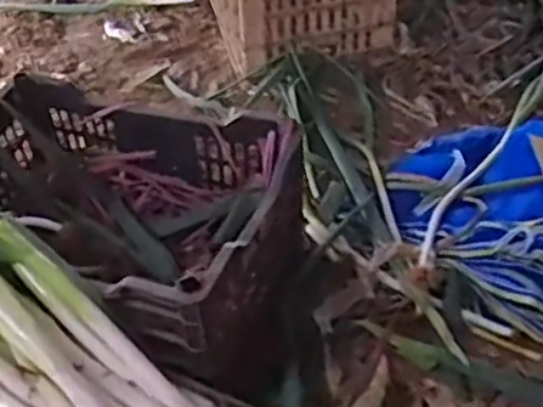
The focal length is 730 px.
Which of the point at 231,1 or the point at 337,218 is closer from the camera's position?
the point at 337,218

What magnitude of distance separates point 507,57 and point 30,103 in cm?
96.5

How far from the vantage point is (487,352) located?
1.051 meters

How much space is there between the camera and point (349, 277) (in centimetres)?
110.1

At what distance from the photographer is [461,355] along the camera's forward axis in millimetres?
987

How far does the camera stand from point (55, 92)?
40.79 inches

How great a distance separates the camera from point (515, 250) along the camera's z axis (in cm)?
103.4

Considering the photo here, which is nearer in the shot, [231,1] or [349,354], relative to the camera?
[349,354]

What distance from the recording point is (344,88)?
57.37 inches

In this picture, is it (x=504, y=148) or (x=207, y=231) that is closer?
(x=207, y=231)

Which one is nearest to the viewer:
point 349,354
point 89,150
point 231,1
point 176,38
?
point 349,354

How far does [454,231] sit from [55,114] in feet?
2.074

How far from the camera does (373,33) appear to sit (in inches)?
58.77

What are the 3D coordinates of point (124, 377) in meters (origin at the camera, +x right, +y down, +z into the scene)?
(-0.156, 0.184, 0.776)

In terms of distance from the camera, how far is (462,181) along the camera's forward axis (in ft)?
3.924

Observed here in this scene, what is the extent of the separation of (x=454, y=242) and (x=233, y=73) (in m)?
0.673

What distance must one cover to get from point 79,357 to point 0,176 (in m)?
0.405

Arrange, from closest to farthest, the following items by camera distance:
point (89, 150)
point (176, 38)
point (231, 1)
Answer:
point (89, 150)
point (231, 1)
point (176, 38)

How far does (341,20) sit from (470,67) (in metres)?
0.272

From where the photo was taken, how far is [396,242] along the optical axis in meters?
1.146

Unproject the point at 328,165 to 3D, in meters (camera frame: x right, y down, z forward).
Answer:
(0.101, -0.068, 1.304)

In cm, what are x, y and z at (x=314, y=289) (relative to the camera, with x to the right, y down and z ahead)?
(6.0, 12.4, 107.4)

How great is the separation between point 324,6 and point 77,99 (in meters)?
0.589
